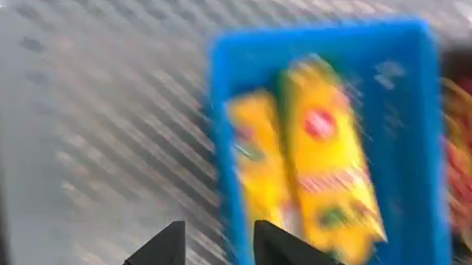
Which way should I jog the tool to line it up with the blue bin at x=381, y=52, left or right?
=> right
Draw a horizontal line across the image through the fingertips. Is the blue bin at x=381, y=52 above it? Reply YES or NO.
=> YES
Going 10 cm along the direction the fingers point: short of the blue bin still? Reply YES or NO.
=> YES
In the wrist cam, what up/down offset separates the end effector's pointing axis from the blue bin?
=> 5.7 cm up
